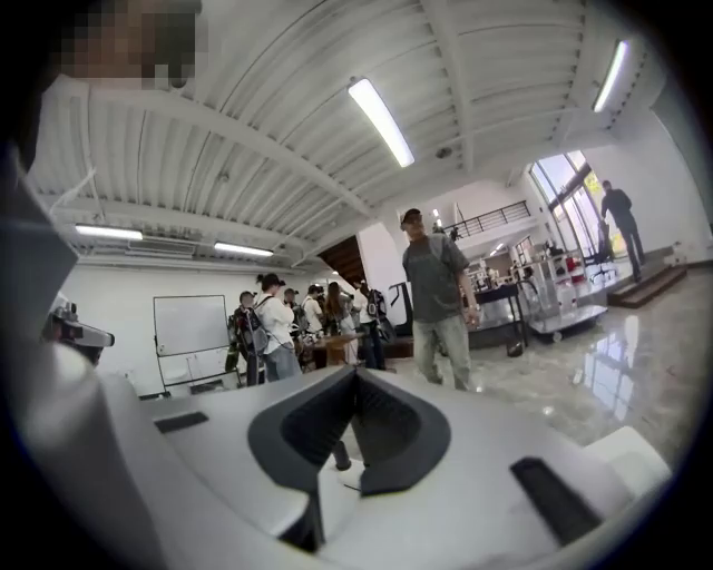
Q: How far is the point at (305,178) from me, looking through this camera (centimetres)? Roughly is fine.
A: 209 centimetres
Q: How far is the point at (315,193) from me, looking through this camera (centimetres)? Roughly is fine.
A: 245 centimetres
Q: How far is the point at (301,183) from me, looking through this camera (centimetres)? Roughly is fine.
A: 215 centimetres
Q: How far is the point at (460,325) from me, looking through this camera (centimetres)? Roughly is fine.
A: 109 centimetres
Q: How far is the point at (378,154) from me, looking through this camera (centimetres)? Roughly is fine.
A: 191 centimetres
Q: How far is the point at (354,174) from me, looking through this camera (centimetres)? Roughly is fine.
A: 222 centimetres
